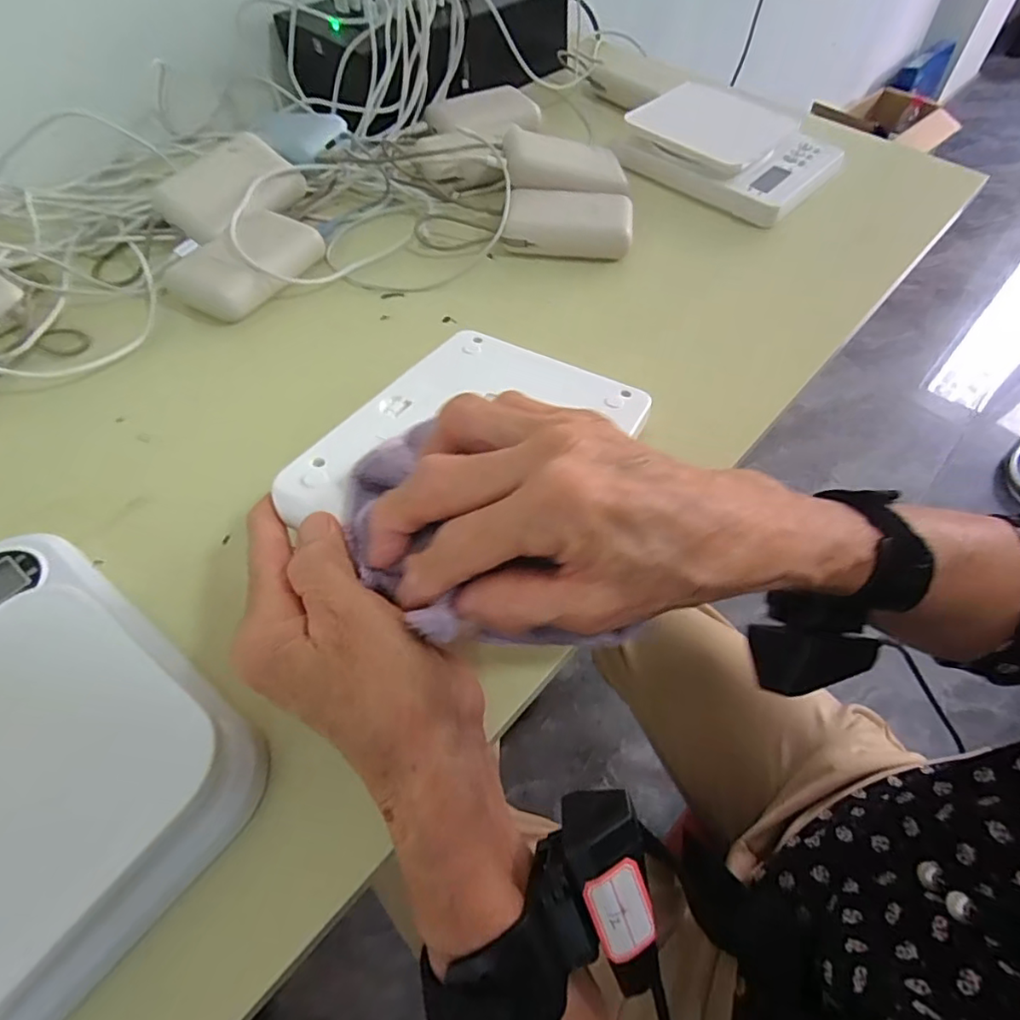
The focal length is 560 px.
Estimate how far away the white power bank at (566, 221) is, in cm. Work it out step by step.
Endpoints: (504, 222), (632, 230)
True span: about 10.5 cm
Apparent span = sqrt((632 - 504)^2 + (230 - 222)^2) = 128 px
Distance = focal length * true span / apparent span = 560 * 10.5 / 128 = 45.9 cm
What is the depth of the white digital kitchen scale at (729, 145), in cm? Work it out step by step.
Endpoints: (633, 109), (816, 190)
True span: about 18.5 cm
Apparent span = sqrt((816 - 633)^2 + (190 - 109)^2) = 200 px
Distance = focal length * true span / apparent span = 560 * 18.5 / 200 = 51.8 cm
